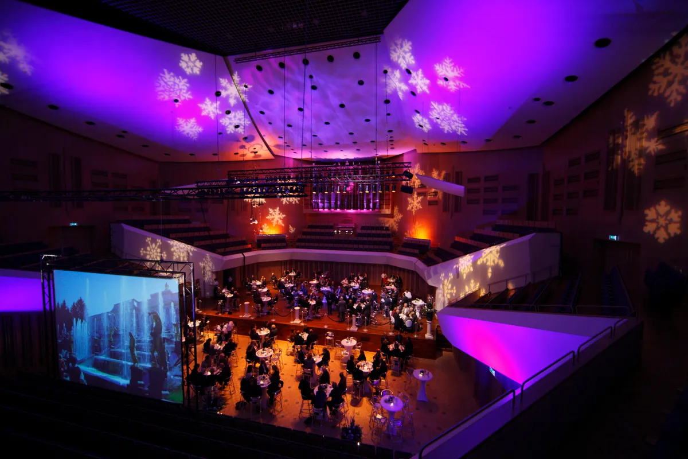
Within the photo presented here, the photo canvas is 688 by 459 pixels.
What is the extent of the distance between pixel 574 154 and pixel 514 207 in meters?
3.22

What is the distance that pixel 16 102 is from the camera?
33.9 feet

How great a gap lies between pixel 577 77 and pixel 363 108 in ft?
21.2

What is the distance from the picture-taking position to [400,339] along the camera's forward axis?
8.22 metres

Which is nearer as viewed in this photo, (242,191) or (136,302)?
(136,302)

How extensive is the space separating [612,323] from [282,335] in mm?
9001

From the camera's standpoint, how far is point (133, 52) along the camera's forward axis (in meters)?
8.56

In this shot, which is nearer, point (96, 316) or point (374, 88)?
point (96, 316)

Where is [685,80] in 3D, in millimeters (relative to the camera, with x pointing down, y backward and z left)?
(-2722, -5543, -6223)

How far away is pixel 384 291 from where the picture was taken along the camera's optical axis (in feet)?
40.6

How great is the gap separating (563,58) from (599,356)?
5909 mm

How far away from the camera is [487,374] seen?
6938 millimetres

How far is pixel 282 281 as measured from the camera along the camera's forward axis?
14.1 meters

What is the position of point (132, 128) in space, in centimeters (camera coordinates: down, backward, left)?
(-407, -1223, 850)

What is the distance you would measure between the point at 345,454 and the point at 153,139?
47.1ft

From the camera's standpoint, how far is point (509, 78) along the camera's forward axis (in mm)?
7148

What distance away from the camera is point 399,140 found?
46.3 feet

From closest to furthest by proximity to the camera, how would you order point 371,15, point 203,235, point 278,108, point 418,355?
point 371,15
point 418,355
point 278,108
point 203,235

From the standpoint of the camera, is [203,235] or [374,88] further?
[203,235]

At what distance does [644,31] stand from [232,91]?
1118 centimetres

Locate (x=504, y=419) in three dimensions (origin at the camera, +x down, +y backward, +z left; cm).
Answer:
(147, -235, -124)

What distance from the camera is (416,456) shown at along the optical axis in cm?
243

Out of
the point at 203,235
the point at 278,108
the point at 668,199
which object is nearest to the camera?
the point at 668,199
